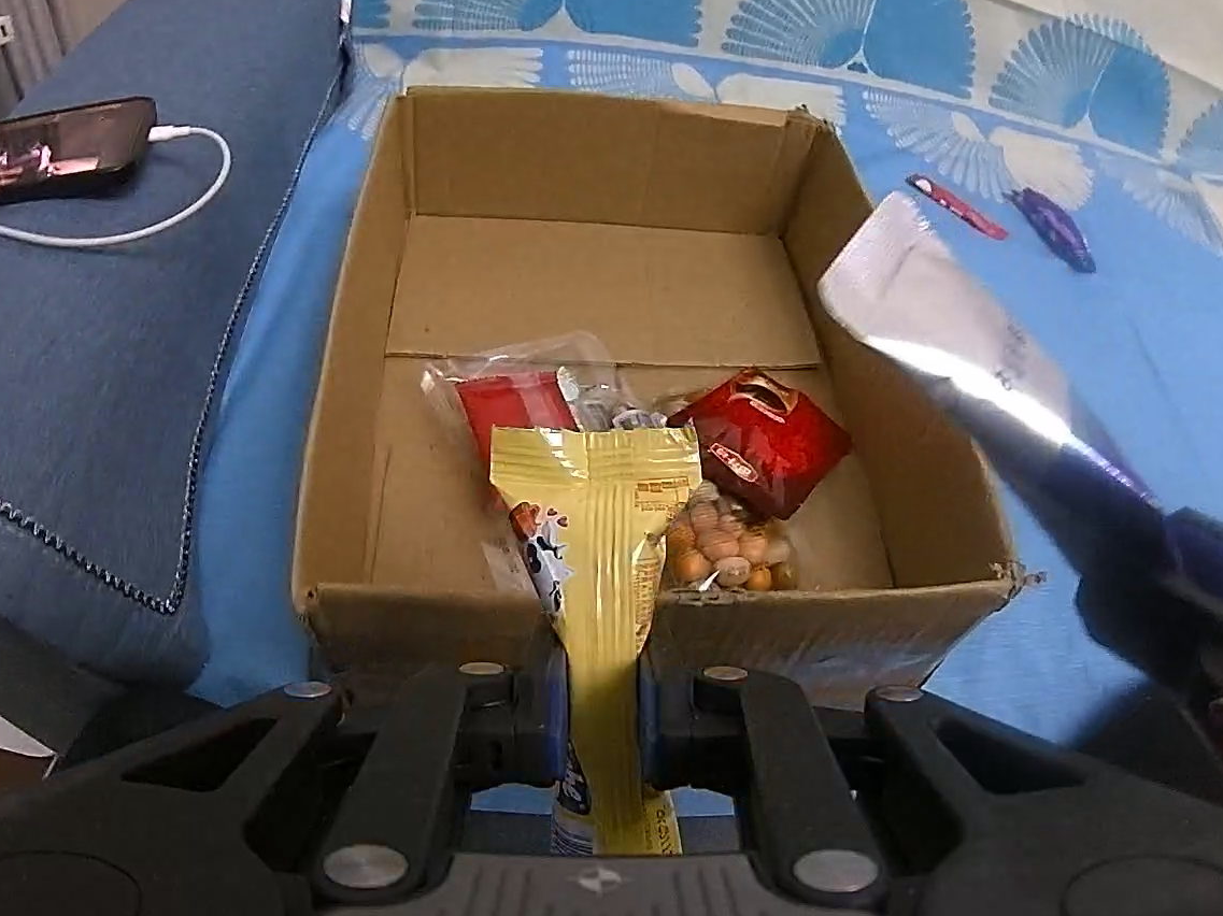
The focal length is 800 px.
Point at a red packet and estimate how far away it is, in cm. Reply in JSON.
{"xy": [763, 448], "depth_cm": 41.3}
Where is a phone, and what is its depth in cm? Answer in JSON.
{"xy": [26, 158], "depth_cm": 32.3}
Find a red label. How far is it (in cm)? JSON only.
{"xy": [510, 395], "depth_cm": 40.6}
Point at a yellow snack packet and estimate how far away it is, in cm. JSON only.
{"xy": [601, 518], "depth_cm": 13.8}
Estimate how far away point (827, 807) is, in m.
0.07
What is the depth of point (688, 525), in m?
0.38
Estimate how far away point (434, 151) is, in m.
0.49
